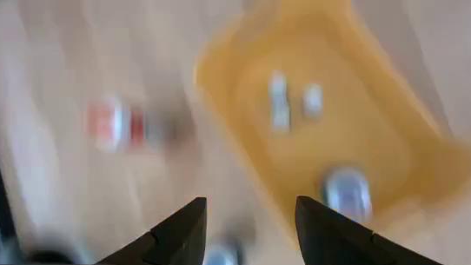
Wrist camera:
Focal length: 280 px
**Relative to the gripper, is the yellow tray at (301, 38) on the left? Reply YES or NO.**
NO

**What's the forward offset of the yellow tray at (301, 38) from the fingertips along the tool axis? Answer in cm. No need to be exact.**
approx. 22 centimeters

